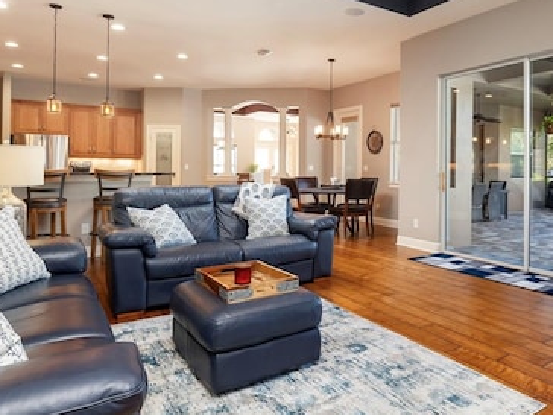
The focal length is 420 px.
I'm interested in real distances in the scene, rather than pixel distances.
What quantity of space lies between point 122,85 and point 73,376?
9380mm

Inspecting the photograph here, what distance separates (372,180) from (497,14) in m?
3.21

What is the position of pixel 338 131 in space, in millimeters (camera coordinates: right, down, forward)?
(1376, -1662, 8964)

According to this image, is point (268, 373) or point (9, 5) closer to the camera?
point (268, 373)

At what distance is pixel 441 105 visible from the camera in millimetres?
5080

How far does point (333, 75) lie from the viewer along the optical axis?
7814 millimetres

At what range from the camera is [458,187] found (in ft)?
16.9

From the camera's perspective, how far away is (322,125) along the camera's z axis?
9194mm

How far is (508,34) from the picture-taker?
4045 mm

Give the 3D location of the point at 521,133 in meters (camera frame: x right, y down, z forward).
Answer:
(2.72, -0.82, 4.19)

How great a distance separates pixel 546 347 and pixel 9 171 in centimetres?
389

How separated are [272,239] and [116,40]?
414 centimetres

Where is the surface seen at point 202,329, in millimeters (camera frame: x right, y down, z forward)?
(-334, 589, 2258)

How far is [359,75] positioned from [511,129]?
3.94 metres

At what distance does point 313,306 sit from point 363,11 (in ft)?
11.8

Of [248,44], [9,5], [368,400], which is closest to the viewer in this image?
[368,400]

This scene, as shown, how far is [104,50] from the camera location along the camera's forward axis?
6.90 meters

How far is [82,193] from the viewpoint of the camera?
19.4 ft

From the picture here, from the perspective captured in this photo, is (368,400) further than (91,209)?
No

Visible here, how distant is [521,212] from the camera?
13.8ft

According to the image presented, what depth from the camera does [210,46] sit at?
20.8 ft

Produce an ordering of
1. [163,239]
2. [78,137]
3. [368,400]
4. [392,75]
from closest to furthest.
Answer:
[368,400] → [163,239] → [392,75] → [78,137]

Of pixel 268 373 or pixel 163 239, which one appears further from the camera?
pixel 163 239
